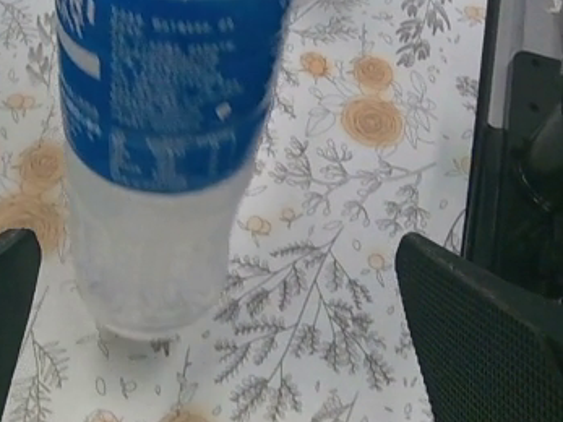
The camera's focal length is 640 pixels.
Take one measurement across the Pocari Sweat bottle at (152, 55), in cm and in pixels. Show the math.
True span ~ 6.0 cm
Edges: (60, 55), (279, 55)
Span in pixels = 279 - 60 = 219 px
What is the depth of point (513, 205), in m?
0.368
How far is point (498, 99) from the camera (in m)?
0.418
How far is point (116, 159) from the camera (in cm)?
18.8
